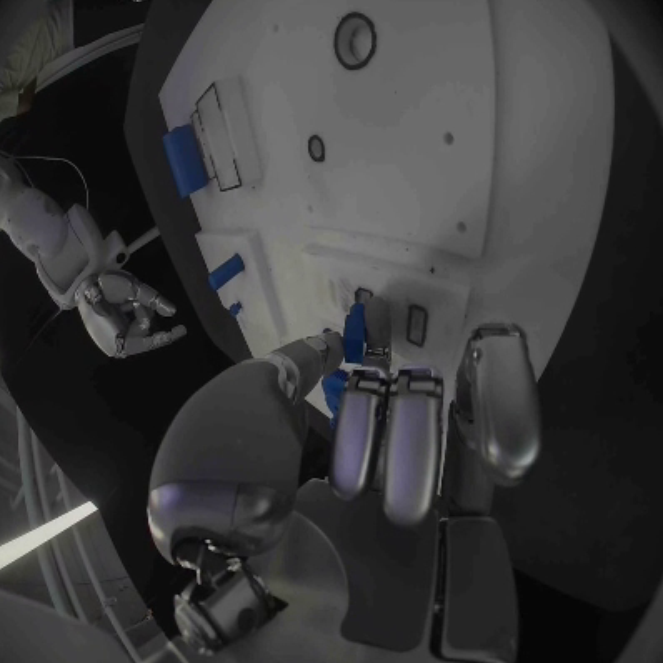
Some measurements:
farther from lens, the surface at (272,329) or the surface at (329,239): the surface at (272,329)
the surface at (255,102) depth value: 12.2 cm
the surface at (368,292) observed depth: 13.8 cm
